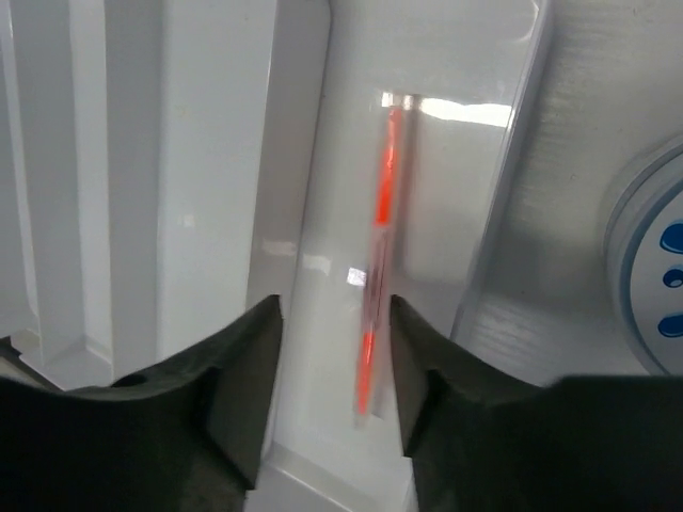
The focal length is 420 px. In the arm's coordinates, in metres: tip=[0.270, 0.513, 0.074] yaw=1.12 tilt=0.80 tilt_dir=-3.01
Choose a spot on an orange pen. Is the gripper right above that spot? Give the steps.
Orange pen: pixel (376, 287)
Going straight down, the gripper lands at: (388, 276)
Gap right in the picture ~ -0.006 m
Gap up in the picture ~ -0.006 m
Picture right, in the arm's axes = (cos(yaw), sin(yaw)) = (cos(1.12), sin(1.12)) = (0.436, 0.900)
Picture up, in the arm's axes = (-sin(yaw), cos(yaw)) = (-0.900, 0.436)
Move = gap right * picture right + gap up * picture up = -0.006 * (0.436, 0.900) + (-0.006) * (-0.900, 0.436) = (0.003, -0.008) m
Goal = tip + move = (0.270, 0.513) + (0.003, -0.008) = (0.273, 0.505) m
Distance to move = sqrt(0.003**2 + (-0.008)**2) = 0.009 m
Lined up (within 0.02 m)? 0.009 < 0.02, so yes
